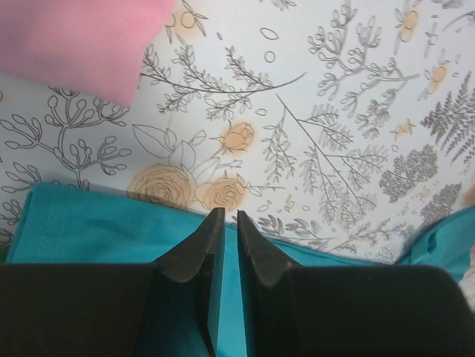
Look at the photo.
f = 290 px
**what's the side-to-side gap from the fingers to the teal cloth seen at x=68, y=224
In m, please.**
Left by 0.082 meters

